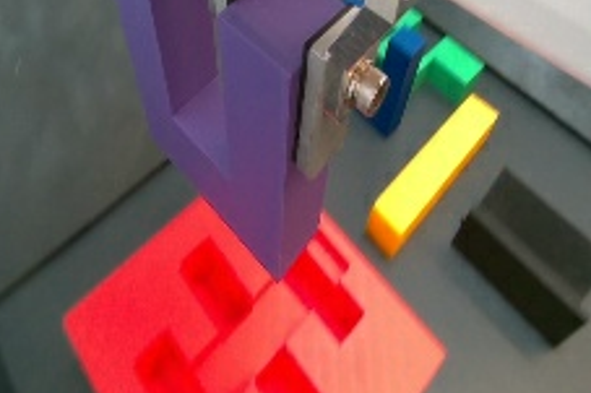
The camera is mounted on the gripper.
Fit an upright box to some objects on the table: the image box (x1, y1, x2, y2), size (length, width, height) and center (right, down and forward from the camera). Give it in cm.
- yellow rectangular block: [367, 94, 500, 258], [20.2, 4.3, 3.7], [15.9, -2.0, 48.6] cm

